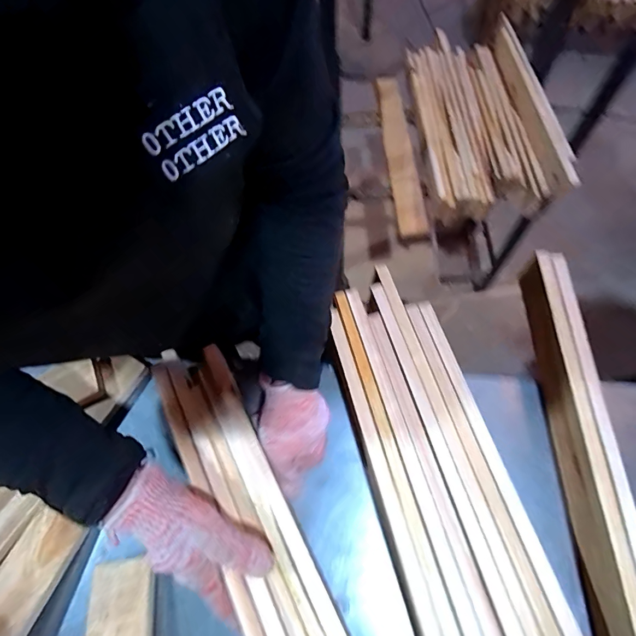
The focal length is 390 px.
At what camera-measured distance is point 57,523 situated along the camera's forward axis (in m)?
0.422

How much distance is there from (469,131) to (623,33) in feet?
4.135

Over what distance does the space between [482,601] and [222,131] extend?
1.336 ft

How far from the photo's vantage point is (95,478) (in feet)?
1.032

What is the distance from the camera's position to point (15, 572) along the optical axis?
0.397m

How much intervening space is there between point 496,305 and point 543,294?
927 millimetres

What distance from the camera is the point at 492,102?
0.907 m

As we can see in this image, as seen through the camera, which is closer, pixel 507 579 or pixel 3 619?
pixel 507 579

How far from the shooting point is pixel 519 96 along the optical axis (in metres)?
0.859

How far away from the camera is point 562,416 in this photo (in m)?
0.415

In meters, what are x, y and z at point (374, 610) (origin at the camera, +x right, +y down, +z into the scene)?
(0.055, 0.287, 0.379)

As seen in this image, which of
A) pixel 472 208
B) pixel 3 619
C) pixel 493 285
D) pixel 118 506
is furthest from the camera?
pixel 493 285

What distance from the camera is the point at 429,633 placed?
0.326 metres

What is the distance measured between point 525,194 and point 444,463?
0.654m

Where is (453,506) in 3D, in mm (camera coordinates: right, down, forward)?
(127, 177, 362)

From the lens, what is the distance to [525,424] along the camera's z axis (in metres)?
0.458

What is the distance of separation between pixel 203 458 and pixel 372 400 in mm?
182

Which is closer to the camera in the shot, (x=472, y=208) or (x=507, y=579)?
(x=507, y=579)

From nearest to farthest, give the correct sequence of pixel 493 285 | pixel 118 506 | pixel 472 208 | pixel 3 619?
pixel 118 506
pixel 3 619
pixel 472 208
pixel 493 285

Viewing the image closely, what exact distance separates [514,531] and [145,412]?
41.9cm

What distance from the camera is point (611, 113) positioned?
5.019 feet

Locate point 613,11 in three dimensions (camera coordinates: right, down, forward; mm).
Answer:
(1160, -1203, 1515)

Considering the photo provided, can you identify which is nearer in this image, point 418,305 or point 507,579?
point 507,579
